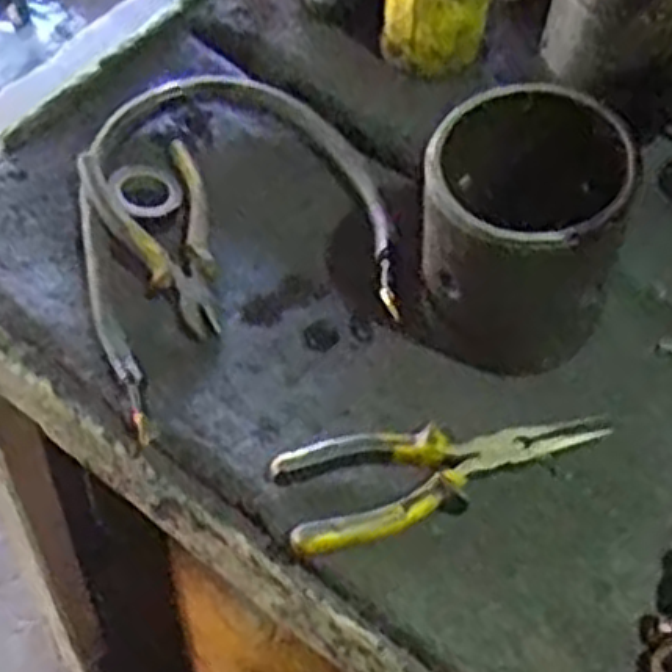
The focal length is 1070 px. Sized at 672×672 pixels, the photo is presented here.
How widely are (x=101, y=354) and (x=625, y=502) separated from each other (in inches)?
12.77

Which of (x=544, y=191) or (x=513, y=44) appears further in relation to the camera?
(x=513, y=44)

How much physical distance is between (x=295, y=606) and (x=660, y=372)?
259 millimetres

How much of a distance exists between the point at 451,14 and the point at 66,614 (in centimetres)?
67.3

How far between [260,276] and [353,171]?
0.311 feet

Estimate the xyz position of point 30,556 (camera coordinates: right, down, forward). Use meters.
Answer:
(-0.294, 0.212, 0.996)

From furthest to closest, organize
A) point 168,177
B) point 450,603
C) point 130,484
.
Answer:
point 168,177, point 130,484, point 450,603

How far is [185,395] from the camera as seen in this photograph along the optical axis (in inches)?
25.41

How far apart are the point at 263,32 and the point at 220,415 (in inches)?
13.24

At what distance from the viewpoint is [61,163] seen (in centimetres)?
75.6

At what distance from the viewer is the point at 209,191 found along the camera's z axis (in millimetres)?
740

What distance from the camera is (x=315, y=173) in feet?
2.45

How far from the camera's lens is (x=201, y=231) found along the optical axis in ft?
2.39

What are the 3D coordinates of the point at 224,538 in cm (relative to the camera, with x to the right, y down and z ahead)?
(-6.6, 12.1, 63.0)

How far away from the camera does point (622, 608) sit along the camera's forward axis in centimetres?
58.1

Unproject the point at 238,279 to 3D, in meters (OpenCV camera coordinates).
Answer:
(-0.065, -0.037, 0.710)

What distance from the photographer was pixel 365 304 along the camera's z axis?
0.70 m

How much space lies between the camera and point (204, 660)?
964 millimetres

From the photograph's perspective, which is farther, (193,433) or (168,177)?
(168,177)

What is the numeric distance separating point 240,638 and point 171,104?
45.8 centimetres

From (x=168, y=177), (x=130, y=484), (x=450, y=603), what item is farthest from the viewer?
(x=168, y=177)

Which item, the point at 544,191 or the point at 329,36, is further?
the point at 329,36

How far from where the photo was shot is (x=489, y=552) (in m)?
0.60
